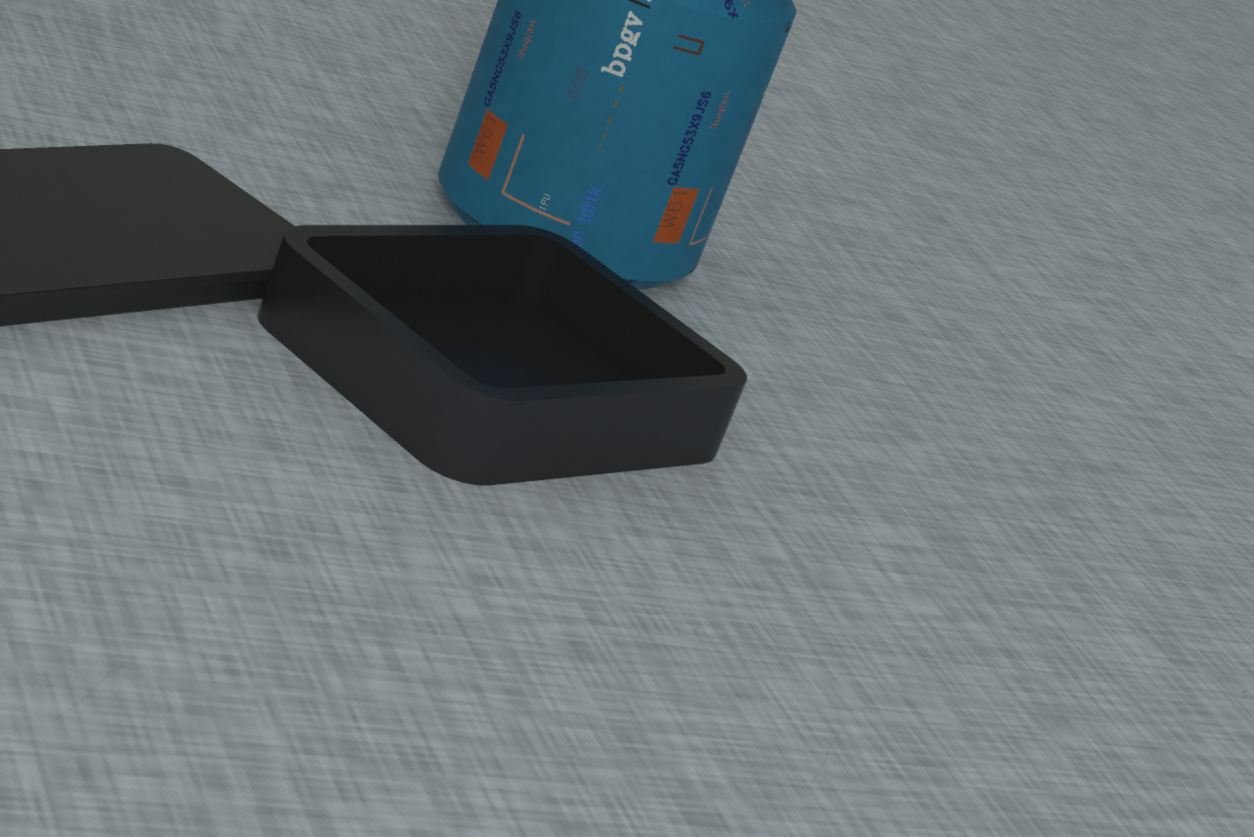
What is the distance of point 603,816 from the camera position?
19.92 inches

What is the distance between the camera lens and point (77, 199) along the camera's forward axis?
0.66 m

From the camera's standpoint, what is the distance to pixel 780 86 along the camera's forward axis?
103.0 centimetres

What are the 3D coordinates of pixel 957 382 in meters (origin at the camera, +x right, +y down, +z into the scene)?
(0.100, -0.011, 0.796)

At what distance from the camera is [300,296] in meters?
0.64

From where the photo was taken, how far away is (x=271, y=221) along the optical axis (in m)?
0.70

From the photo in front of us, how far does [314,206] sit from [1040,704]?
256 millimetres

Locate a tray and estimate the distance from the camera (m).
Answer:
[501, 338], 0.693 m

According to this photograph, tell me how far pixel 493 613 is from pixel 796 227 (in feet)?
1.12

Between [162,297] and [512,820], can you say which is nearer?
[512,820]

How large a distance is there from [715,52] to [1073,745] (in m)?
0.23

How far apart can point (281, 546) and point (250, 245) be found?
0.14m

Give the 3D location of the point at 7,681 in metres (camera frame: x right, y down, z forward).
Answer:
(-0.112, 0.048, 0.476)

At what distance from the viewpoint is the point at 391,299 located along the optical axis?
0.69 metres

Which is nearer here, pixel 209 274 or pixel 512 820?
pixel 512 820

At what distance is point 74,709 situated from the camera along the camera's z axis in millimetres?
476

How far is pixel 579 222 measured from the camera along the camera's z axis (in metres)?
0.75

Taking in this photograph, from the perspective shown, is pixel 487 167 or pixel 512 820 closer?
pixel 512 820
